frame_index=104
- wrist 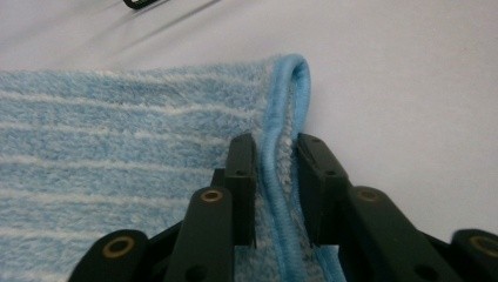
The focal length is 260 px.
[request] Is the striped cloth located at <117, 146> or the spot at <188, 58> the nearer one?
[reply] striped cloth located at <117, 146>
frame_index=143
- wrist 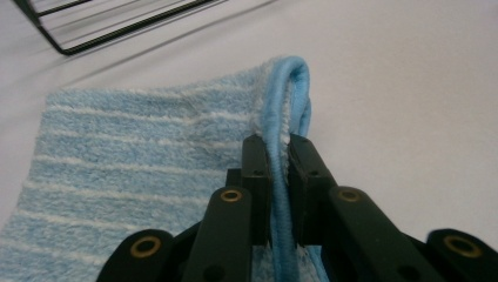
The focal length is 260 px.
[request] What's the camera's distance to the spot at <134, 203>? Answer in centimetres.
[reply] 11.5
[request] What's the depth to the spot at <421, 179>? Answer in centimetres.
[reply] 16.0
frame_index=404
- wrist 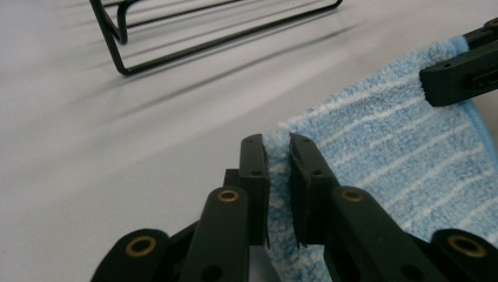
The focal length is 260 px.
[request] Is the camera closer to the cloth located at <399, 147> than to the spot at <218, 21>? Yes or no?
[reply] Yes
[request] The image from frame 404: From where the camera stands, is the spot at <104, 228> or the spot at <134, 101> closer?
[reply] spot at <104, 228>
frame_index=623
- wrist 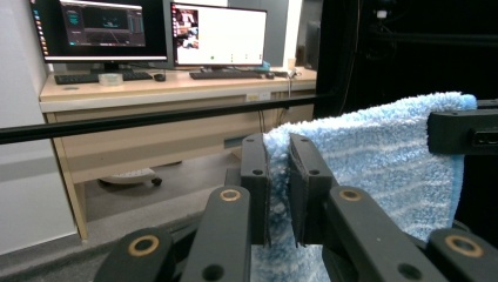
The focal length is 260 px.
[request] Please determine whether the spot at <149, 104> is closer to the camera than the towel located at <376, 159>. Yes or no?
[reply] No
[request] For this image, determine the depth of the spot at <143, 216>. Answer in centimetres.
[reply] 144.0
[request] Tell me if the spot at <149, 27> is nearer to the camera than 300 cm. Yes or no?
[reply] Yes
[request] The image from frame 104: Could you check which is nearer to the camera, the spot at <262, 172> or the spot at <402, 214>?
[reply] spot at <402, 214>
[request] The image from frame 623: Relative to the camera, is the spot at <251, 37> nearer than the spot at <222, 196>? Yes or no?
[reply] No
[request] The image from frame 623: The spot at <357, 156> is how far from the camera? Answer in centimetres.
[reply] 12.6
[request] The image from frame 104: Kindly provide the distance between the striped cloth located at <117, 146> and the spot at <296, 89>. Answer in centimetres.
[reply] 7.7
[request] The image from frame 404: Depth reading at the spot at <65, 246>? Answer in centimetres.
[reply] 10.7
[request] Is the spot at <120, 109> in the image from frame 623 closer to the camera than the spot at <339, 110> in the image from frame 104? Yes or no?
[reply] No
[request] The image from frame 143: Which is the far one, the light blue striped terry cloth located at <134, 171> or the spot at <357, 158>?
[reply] spot at <357, 158>
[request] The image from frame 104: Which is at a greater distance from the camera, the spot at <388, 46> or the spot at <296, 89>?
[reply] spot at <388, 46>
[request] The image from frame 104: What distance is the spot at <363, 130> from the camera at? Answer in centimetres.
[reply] 12.2
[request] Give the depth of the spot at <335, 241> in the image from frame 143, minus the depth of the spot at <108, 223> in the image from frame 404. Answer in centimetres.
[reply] -4.8
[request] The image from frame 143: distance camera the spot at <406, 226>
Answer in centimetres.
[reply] 14.7
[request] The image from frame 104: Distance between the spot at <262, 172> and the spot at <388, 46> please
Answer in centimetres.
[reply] 10.7
